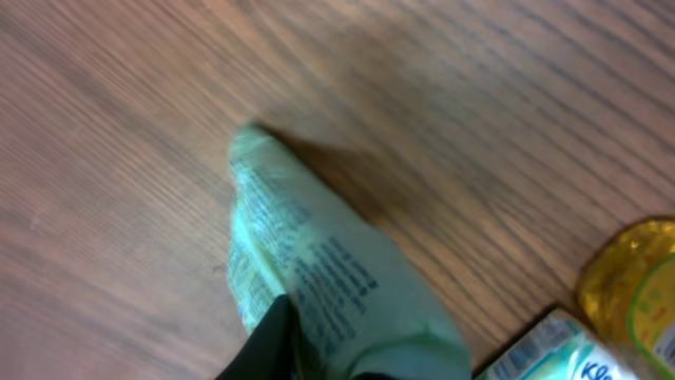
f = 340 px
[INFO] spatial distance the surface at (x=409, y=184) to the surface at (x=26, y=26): 190 millimeters
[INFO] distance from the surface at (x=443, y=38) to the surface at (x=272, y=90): 75 millimeters
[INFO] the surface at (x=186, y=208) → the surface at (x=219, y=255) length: 30 millimeters
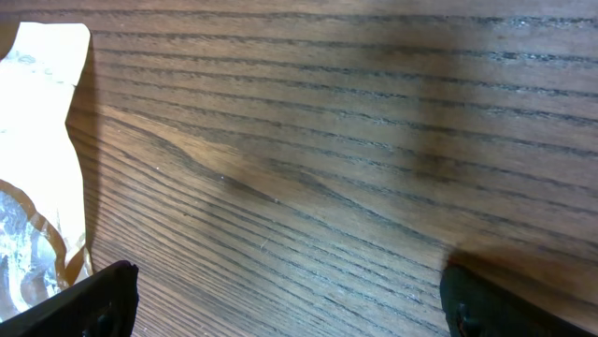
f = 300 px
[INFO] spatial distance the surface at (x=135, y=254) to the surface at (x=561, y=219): 174 millimeters
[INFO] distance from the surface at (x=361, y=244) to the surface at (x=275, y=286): 43 millimeters
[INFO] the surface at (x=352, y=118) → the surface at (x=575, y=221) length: 67 millimeters
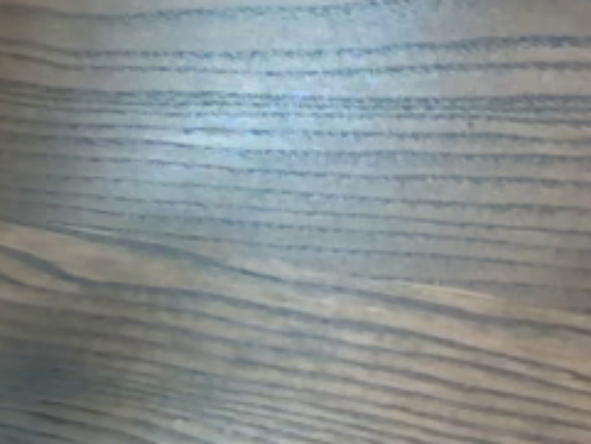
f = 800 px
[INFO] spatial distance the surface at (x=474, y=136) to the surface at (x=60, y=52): 125 millimeters
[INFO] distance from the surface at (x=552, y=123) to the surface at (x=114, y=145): 132 millimeters
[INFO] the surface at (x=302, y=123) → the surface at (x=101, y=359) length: 92 millimeters
